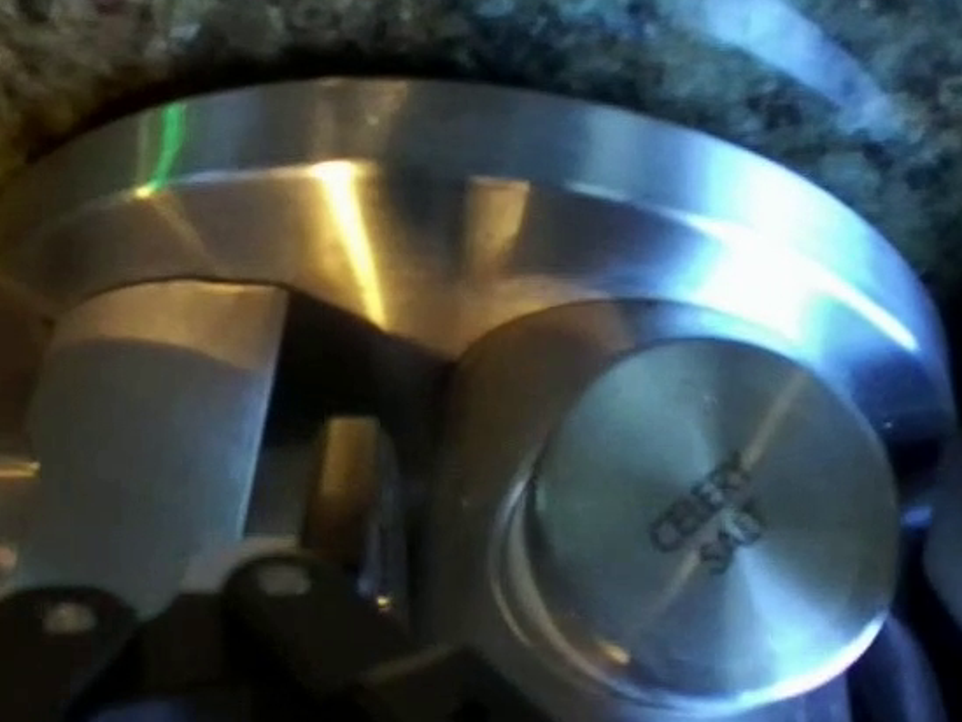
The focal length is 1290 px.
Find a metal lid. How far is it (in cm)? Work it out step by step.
Position in the image: (707, 559)
Opposite edges: (532, 482), (896, 573)
Size in the image = √((896 - 532)² + (573 - 482)²) = 375 px
Actual size ≈ 4.6 cm
Depth = focal length · actual size / size in the image = 1290 · 4.6 / 375 = 15.8 cm
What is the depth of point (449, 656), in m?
0.10
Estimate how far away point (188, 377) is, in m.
0.20
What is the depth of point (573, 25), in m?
0.19
